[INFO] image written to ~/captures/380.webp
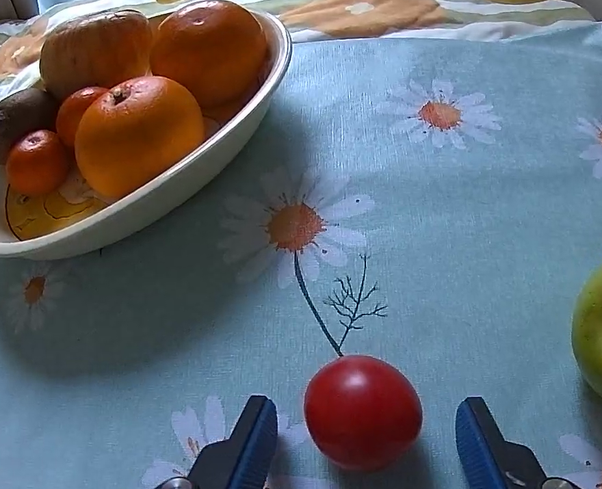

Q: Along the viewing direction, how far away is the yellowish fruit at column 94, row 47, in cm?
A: ~19.0 cm.
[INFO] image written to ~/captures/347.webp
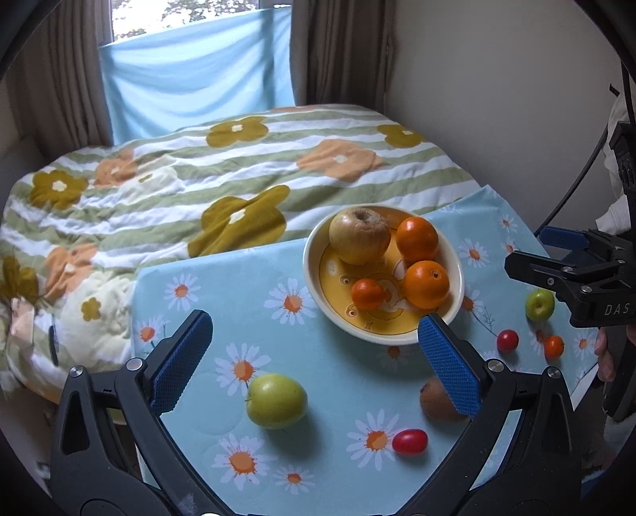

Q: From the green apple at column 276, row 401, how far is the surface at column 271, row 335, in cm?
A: ~9.1 cm.
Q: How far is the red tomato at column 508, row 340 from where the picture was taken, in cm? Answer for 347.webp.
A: ~21.5 cm.
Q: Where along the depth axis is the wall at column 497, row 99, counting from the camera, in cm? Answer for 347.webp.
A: ~63.9 cm.
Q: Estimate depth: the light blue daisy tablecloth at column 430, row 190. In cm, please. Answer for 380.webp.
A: ~16.9 cm.
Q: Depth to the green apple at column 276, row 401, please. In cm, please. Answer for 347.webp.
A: ~16.5 cm.
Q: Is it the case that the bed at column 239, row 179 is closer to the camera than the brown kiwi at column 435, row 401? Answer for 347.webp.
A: No.
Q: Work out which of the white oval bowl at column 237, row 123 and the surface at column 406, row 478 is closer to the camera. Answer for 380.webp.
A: The surface at column 406, row 478.
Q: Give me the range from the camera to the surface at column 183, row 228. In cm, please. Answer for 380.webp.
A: ~17.7 cm.
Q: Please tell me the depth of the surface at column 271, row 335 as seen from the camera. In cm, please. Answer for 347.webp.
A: ~25.1 cm.
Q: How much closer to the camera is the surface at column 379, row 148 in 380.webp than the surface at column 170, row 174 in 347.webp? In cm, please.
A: 53.9 cm.
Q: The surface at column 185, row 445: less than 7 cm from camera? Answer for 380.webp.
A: No.
